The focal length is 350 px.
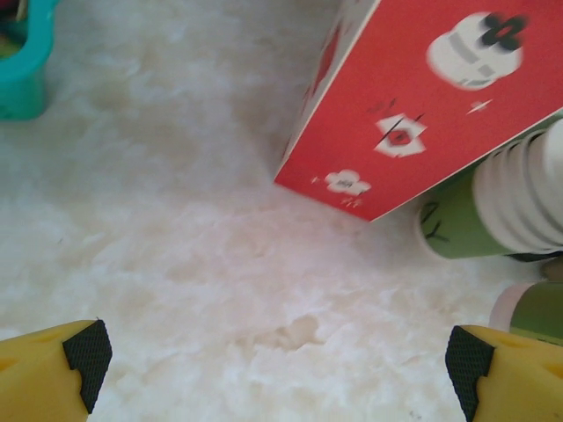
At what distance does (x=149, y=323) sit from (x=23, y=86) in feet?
0.636

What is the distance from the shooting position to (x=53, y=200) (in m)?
0.282

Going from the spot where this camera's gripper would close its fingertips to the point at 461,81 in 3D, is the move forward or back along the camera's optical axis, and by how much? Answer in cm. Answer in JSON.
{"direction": "forward", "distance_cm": 8.5}

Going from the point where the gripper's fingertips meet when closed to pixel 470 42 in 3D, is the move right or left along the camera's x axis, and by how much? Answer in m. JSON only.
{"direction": "right", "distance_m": 0.090}

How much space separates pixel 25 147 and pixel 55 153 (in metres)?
0.024

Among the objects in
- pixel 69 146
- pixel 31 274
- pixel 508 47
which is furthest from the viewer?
pixel 69 146

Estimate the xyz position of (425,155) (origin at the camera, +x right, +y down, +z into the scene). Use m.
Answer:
(0.103, -0.040, 0.236)

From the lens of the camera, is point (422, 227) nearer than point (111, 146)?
No

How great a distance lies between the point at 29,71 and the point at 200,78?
0.568 feet

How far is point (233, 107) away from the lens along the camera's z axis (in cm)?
35.2

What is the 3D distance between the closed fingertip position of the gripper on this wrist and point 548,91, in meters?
0.179

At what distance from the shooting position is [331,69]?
21.1cm

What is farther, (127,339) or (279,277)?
(279,277)

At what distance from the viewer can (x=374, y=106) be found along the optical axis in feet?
0.694

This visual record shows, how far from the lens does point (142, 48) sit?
344 millimetres

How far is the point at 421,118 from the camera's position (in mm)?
209

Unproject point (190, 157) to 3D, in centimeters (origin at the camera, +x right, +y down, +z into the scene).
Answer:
(-8.0, -5.3, 32.4)

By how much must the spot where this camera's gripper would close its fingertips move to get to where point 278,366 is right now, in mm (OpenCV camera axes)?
(2, 94, 196)

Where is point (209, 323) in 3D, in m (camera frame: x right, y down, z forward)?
(-0.054, 0.091, 0.286)

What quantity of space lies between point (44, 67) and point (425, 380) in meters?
0.455

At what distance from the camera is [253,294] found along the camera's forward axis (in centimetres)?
30.2

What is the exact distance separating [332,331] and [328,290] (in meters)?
0.037

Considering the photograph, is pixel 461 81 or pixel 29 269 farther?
pixel 29 269

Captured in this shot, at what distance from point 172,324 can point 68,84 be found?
23.6cm

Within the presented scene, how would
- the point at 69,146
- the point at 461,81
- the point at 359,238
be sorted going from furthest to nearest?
the point at 359,238
the point at 69,146
the point at 461,81

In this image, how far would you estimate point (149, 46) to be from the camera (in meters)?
0.347

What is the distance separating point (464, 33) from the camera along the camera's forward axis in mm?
156
